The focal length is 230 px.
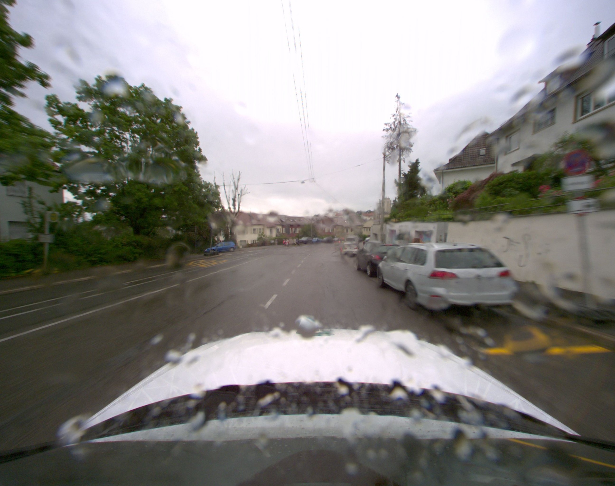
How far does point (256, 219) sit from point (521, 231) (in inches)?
2264

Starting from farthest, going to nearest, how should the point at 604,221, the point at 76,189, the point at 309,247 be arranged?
the point at 309,247, the point at 76,189, the point at 604,221

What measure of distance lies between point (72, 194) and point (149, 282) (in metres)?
13.3

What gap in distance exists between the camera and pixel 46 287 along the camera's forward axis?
7.56 m

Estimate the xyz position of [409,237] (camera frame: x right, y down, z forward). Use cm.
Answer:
(758, -33, 1786)

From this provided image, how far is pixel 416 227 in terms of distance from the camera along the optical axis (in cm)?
1581

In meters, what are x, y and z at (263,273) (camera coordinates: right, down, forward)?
(-2.35, 1.51, 11.17)

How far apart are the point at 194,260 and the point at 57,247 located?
7.18 m

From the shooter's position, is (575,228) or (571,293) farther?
(575,228)

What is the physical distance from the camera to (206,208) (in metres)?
18.3

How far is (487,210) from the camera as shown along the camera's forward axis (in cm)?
971

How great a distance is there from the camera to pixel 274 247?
39712mm

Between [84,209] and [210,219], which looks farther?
[210,219]

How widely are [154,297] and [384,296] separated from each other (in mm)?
6302

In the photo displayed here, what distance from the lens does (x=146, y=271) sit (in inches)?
447

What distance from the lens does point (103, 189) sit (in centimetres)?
1601

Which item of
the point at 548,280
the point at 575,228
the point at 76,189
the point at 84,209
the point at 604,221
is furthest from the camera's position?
the point at 76,189

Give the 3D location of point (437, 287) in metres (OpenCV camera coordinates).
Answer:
(2.36, 0.85, 4.32)

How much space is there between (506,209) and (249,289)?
32.8 ft

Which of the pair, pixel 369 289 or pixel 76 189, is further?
pixel 76 189

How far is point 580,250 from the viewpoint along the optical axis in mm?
5764

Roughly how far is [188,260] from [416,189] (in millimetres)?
35558

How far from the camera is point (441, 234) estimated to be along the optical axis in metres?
12.8
